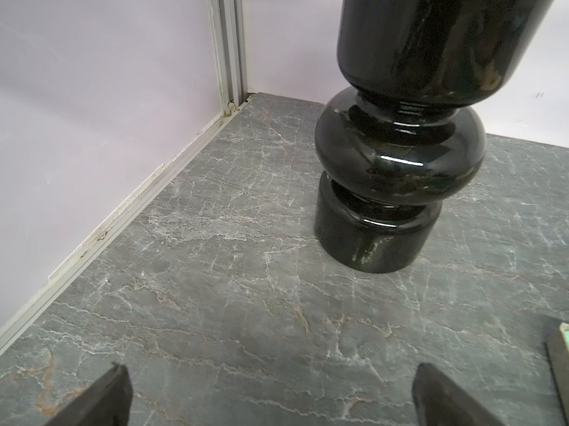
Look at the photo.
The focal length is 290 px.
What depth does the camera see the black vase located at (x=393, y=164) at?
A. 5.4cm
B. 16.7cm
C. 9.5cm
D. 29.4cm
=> B
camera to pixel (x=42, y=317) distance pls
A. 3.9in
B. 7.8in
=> B
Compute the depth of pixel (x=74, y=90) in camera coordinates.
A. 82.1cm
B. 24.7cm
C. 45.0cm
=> B
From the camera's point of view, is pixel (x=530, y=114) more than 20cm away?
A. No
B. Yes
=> B
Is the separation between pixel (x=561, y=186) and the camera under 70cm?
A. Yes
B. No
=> A
